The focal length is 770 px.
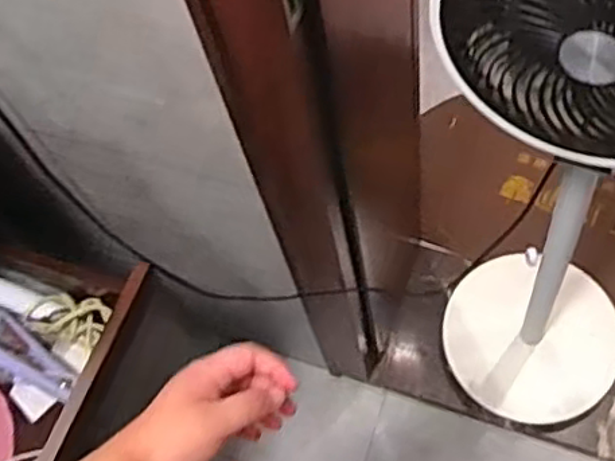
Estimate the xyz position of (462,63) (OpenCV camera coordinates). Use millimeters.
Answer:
(117, -126, 570)

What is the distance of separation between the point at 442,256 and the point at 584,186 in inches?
23.45

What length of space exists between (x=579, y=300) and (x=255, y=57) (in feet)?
3.084

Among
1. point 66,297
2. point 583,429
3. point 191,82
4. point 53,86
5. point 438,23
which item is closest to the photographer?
point 438,23

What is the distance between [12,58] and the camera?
0.759 meters

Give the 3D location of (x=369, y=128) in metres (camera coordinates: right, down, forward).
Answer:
(0.078, -0.126, 0.938)

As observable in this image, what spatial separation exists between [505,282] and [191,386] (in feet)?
3.230

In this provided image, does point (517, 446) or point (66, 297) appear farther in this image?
point (517, 446)

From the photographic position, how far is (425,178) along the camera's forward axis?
1507 mm

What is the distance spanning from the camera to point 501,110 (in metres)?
0.592

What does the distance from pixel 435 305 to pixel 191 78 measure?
2.794 feet

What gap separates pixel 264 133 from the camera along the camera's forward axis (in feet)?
2.281

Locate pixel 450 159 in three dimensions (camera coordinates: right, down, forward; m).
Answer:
(0.289, -0.144, 1.526)

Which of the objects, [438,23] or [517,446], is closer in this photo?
[438,23]

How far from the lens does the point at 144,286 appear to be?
31.95 inches

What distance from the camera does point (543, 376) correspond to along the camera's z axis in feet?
4.252

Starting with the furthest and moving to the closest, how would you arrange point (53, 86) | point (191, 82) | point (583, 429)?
point (583, 429) → point (53, 86) → point (191, 82)

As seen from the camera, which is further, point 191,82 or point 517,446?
point 517,446

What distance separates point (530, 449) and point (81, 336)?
0.780m

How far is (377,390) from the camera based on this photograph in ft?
4.545

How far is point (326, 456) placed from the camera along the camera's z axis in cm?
136.4

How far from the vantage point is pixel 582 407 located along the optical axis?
1281 millimetres

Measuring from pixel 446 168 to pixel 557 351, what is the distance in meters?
0.425
